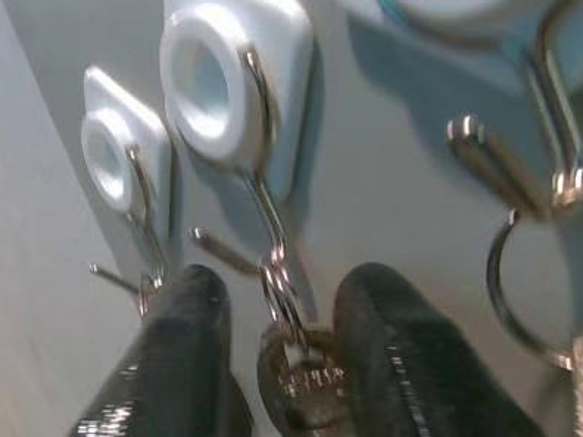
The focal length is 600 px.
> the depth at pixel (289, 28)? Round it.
About 10 cm
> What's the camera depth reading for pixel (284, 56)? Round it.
About 10 cm
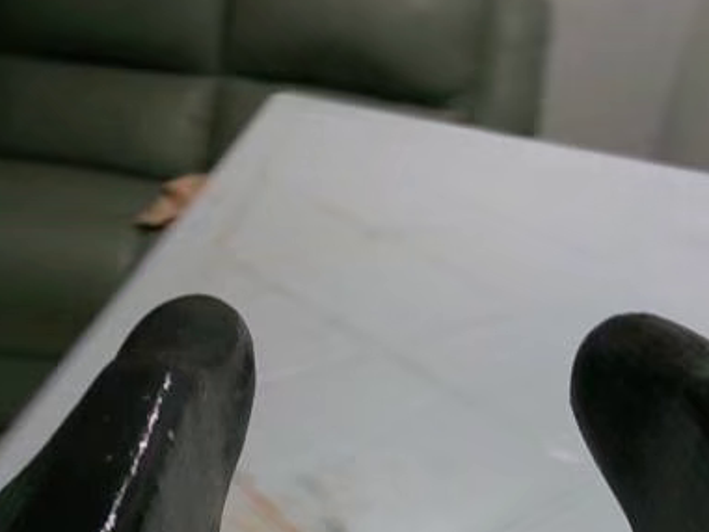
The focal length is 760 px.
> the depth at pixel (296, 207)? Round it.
About 53 cm
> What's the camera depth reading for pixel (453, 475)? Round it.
About 28 cm
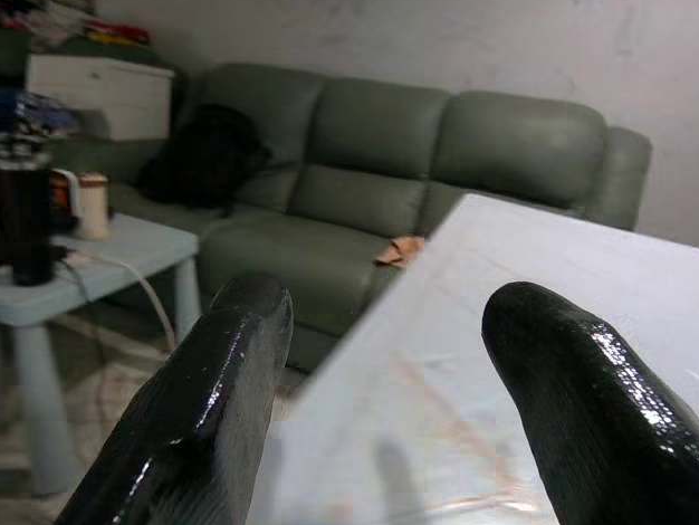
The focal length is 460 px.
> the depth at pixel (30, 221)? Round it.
About 87 cm
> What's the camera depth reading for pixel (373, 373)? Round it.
About 32 cm
